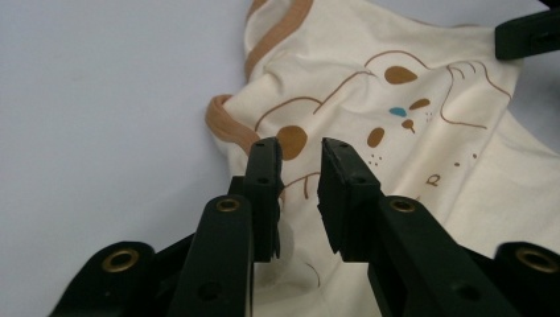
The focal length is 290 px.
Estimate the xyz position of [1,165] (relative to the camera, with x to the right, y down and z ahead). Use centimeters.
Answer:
(-13.3, 0.3, 13.6)

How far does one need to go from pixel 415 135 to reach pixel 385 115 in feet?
0.074

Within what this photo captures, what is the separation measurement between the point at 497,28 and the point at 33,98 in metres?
0.298

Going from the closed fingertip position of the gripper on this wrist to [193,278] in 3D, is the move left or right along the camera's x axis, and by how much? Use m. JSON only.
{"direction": "left", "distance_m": 0.025}

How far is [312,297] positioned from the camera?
121 millimetres

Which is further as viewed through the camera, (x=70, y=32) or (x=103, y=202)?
(x=70, y=32)

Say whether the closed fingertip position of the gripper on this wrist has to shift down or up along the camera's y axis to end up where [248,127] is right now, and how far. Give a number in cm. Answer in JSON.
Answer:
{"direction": "up", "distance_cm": 2.6}

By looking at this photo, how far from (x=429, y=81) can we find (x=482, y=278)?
0.588 ft

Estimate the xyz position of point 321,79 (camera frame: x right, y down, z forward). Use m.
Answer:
(0.027, -0.051, 0.185)

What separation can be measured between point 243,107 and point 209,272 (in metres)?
0.129

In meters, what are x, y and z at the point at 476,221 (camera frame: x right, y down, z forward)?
(0.118, 0.038, 0.171)

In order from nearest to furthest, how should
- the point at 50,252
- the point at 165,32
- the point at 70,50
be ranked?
the point at 50,252, the point at 70,50, the point at 165,32

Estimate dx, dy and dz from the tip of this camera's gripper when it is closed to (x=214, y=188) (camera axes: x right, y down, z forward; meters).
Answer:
(-0.044, 0.008, 0.037)

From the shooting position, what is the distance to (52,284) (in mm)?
119

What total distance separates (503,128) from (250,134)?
7.29 inches

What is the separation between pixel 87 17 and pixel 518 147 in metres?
0.308

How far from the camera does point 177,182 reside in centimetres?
14.8

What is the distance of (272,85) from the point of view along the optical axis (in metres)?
0.177

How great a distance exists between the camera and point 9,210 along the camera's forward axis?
12.8 cm

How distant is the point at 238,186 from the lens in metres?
0.091

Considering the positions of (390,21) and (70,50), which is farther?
(390,21)

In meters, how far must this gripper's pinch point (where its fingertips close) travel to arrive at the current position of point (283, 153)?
0.049

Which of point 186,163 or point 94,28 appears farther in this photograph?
point 94,28

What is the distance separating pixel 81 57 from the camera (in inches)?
6.77

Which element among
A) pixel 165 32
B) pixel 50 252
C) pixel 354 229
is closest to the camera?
pixel 354 229

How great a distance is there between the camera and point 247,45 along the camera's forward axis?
0.632 feet

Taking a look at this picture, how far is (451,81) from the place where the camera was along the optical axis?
0.650 ft
